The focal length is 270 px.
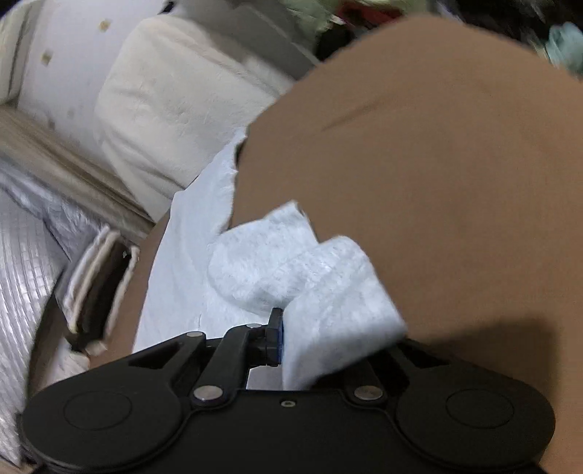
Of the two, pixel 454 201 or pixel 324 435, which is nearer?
pixel 324 435

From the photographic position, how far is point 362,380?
0.063m

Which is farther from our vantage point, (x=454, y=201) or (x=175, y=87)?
(x=175, y=87)

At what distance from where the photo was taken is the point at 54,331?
1036 millimetres

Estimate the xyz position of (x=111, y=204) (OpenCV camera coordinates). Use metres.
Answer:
(-1.004, -0.300, 1.348)

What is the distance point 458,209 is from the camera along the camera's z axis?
0.384 ft

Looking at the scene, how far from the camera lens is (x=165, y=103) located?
0.773m

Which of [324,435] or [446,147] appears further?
[446,147]

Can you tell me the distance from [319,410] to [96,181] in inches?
69.80

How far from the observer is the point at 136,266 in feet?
2.596

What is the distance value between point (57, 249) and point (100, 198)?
0.397 meters

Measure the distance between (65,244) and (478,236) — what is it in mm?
1743

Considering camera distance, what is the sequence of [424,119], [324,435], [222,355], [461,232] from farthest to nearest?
[424,119] → [461,232] → [222,355] → [324,435]

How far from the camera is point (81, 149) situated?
1.292m

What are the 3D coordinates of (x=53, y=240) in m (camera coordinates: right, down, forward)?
(-1.298, -0.081, 1.132)

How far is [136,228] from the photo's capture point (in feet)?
4.667

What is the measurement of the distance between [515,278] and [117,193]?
1742 millimetres

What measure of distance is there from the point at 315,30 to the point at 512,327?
983mm

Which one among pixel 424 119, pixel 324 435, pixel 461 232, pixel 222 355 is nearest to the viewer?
pixel 324 435

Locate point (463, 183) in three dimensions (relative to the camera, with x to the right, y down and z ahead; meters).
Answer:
(0.097, -0.038, 0.120)

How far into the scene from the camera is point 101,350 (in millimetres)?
659

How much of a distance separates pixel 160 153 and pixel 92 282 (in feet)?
1.658

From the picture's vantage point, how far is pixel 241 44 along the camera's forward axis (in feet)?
2.191
